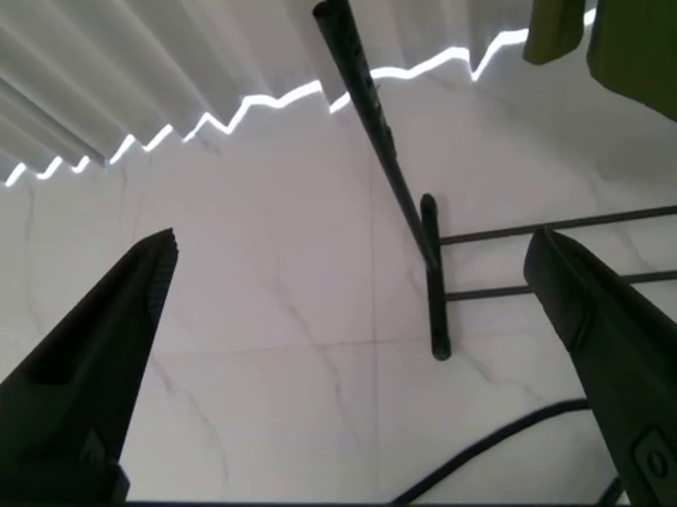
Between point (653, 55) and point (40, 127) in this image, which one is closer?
point (653, 55)

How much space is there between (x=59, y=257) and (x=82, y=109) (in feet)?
1.713

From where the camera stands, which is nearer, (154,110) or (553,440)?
(553,440)

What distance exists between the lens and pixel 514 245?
3.578ft

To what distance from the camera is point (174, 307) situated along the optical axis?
131.6 centimetres

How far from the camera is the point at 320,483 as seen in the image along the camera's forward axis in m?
0.999

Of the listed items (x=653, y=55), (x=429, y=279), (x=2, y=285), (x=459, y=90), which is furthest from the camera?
(x=2, y=285)

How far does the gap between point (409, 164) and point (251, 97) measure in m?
0.604

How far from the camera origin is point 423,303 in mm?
1101

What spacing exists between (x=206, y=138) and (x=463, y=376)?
1132 mm

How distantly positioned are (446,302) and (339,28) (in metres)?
0.738

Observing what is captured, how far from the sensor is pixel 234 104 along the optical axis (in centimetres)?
151.4

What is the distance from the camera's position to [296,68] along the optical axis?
1.364m

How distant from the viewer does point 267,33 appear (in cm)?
124.5

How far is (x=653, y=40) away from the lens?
0.610 metres

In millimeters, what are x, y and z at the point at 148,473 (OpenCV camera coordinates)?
(-481, 561, 1131)

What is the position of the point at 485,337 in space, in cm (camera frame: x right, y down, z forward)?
(32.3, 18.5, 102.6)

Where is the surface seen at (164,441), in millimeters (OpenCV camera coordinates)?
(-450, 488, 1158)

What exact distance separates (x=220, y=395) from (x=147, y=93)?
37.19 inches

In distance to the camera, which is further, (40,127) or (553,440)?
(40,127)

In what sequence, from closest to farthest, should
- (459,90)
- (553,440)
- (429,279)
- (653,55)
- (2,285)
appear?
(653,55) < (553,440) < (429,279) < (459,90) < (2,285)

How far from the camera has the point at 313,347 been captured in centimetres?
114.3

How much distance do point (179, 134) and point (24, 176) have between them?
79.5 centimetres
